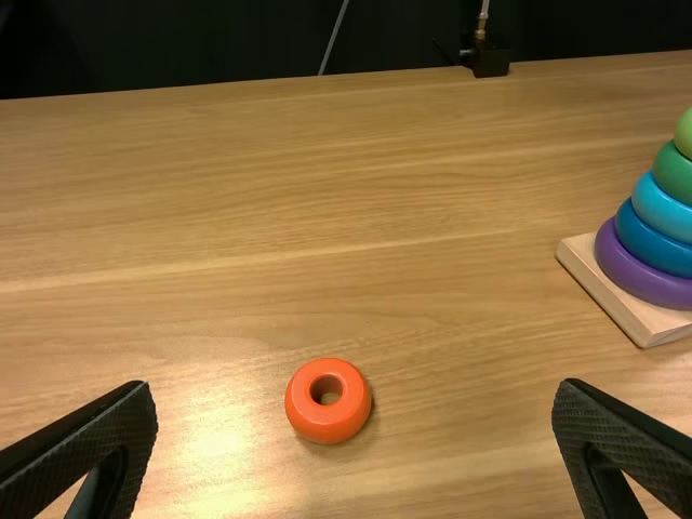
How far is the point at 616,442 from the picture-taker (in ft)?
0.211

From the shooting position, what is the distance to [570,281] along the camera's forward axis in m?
0.286

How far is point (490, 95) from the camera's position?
1.684ft

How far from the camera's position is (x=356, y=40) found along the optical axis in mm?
610

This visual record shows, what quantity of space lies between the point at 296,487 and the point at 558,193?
310 millimetres

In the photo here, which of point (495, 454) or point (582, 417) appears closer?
point (582, 417)

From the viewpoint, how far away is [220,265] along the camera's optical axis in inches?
12.04

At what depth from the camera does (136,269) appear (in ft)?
1.000

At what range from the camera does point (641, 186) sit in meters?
0.236

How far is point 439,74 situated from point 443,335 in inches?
17.02

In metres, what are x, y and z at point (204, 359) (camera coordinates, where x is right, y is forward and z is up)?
(-0.085, 0.248, -0.060)

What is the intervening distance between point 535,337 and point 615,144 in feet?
0.919

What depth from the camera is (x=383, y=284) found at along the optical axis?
289 millimetres

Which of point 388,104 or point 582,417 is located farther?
point 388,104

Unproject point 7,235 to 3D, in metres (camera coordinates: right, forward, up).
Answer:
(-0.275, 0.336, 0.018)

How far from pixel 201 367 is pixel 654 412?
0.246 m

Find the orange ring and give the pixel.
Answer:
[305,416]

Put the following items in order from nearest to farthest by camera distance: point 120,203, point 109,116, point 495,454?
point 495,454
point 120,203
point 109,116
